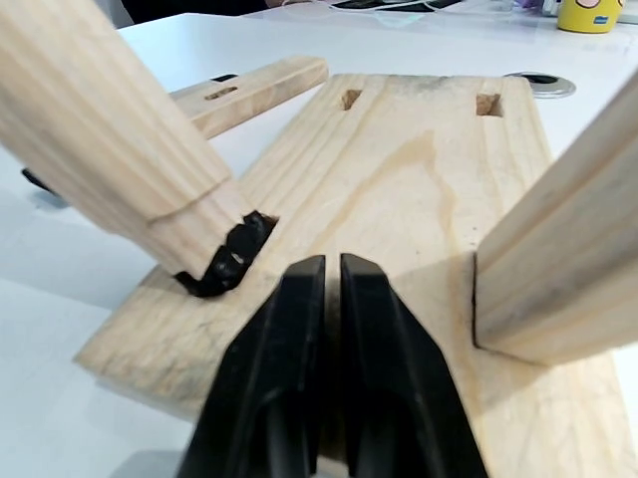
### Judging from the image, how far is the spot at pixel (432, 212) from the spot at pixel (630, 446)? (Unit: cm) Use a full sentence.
The vector from the spot at pixel (432, 212) to the spot at pixel (630, 446) has a length of 8.5 centimetres.

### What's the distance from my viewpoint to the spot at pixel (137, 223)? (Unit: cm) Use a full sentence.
The estimated depth of the spot at pixel (137, 223) from the camera is 8.1 centimetres.

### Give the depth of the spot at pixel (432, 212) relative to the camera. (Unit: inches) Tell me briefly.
The spot at pixel (432, 212) sits 4.7 inches from the camera.

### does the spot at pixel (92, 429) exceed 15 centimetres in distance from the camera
No.

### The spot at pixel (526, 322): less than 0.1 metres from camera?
Yes.

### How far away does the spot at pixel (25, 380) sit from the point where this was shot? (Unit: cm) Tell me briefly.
The depth of the spot at pixel (25, 380) is 10.0 centimetres.

